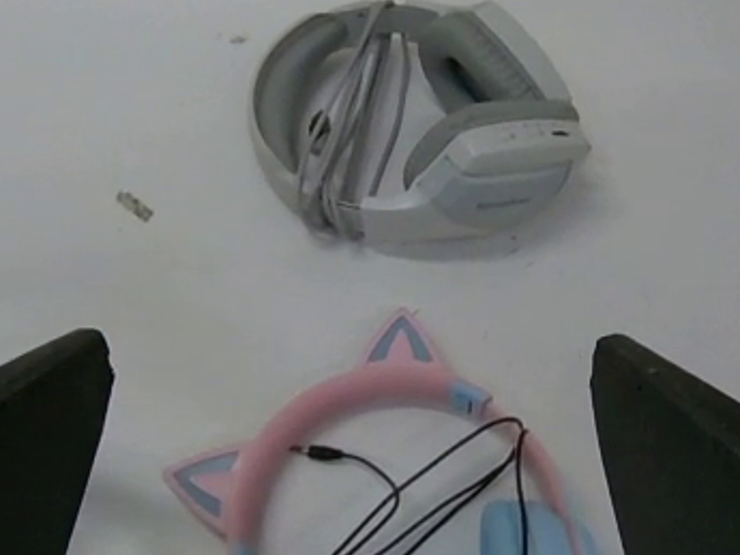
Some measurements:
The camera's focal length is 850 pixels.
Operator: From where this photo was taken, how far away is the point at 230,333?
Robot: 52.9 centimetres
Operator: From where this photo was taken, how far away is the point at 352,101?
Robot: 59.6 centimetres
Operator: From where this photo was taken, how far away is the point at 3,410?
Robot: 11.0 centimetres
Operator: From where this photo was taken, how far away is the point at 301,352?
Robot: 52.4 centimetres
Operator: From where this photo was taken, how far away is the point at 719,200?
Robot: 59.3 centimetres
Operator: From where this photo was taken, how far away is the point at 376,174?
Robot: 58.7 centimetres
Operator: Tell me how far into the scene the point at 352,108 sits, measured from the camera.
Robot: 59.3 centimetres
